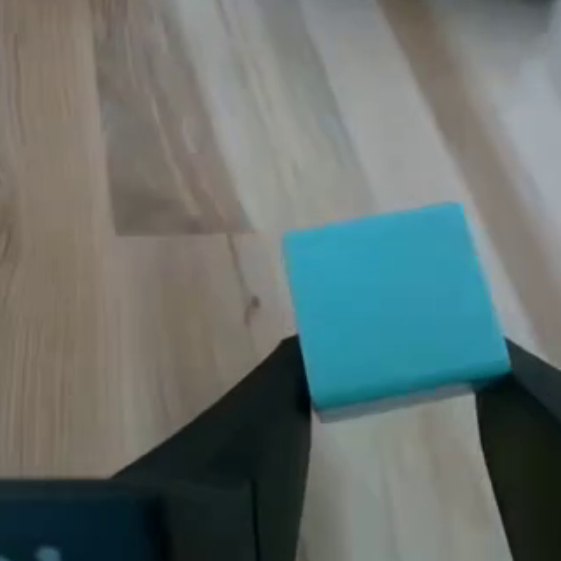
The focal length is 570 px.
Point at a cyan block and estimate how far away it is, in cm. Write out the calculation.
Position in the image: (399, 331)
Opposite edges: (298, 325), (486, 288)
Apparent span = √((486 - 298)² + (325 - 288)²) = 192 px
True span ≈ 2.9 cm
Distance from the camera = focal length × true span / apparent span = 570 × 2.9 / 192 = 8.6 cm
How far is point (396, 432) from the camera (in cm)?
14.9
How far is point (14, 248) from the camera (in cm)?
14.2
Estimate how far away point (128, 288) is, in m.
0.147
